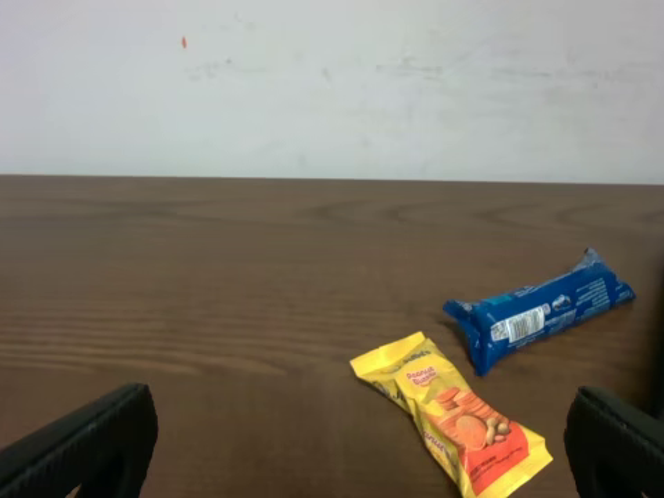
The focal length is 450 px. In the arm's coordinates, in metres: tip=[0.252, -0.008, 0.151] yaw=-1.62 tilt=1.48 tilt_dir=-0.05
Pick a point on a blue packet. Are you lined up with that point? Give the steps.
Blue packet: at (530, 313)
Going straight down, the gripper lands: below the image
Gap right in the image ~ 0.128 m
Gap up in the image ~ 0.187 m
Image right, in the arm's axes = (cos(yaw), sin(yaw)) = (cos(-1.62), sin(-1.62)) = (-0.049, -0.999)
Image up, in the arm's axes = (-sin(yaw), cos(yaw)) = (0.999, -0.049)
Move = gap right * image right + gap up * image up = 0.128 * (-0.049, -0.999) + 0.187 * (0.999, -0.049) = (0.181, -0.137) m
New position = tip + move = (0.252, -0.008) + (0.181, -0.137) = (0.433, -0.145) m
Distance to move = sqrt(0.181**2 + (-0.137)**2) = 0.227 m
Lined up (within 0.02 m)? 0.227 >= 0.02, so no
